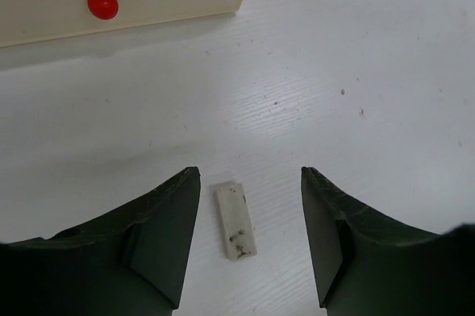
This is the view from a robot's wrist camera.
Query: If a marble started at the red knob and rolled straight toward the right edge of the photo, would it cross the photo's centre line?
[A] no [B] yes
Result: B
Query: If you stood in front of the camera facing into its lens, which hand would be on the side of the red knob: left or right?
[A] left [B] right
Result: B
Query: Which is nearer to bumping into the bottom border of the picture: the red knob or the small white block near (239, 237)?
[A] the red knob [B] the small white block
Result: B
